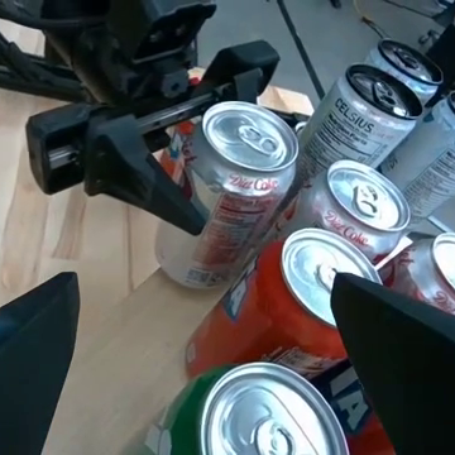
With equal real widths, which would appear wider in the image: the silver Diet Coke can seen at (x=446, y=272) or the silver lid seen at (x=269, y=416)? The silver lid
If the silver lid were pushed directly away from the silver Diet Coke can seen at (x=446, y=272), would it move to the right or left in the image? Left
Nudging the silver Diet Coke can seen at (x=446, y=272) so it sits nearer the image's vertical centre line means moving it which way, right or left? Left
